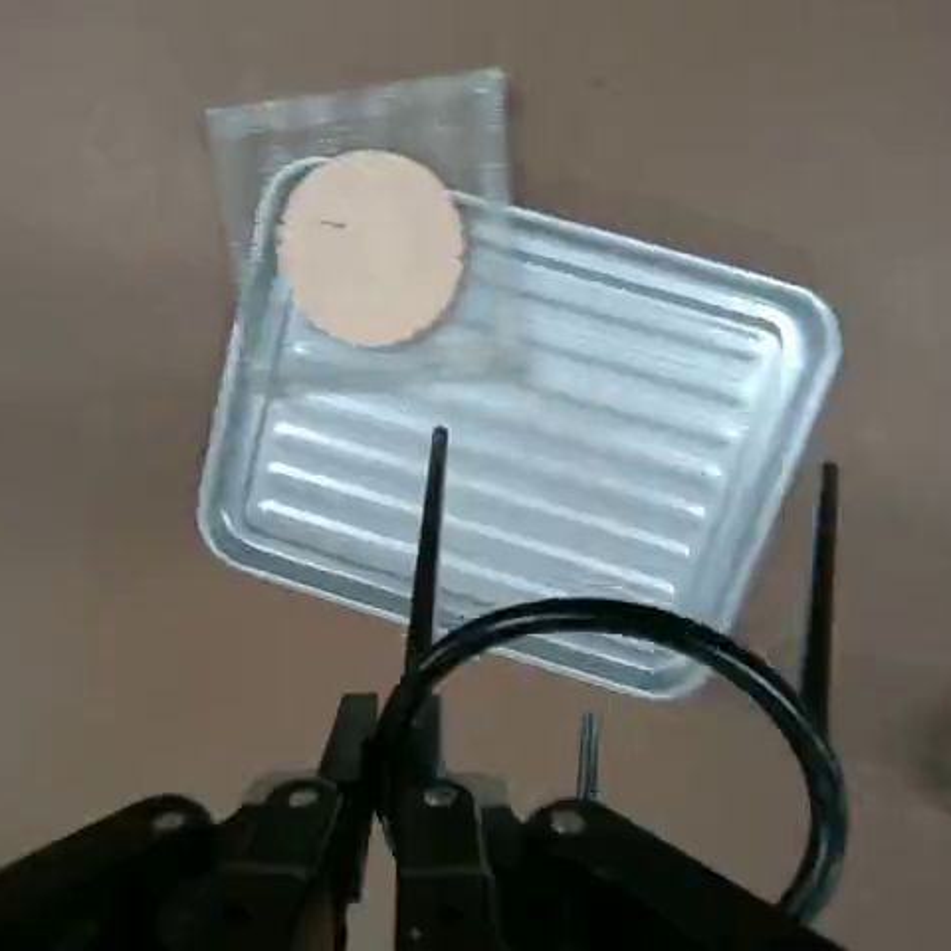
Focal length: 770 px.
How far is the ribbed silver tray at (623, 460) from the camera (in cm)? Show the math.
Real span ≈ 25.9 cm
Opposite edges: (228, 360), (785, 490)
Span in pixels = √((785 - 228)² + (490 - 360)²) = 572 px
Depth = focal length × real span / span in pixels = 770 × 25.9 / 572 = 34.9 cm
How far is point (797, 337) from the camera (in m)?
0.330
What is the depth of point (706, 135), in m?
0.322
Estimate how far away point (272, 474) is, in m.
0.377
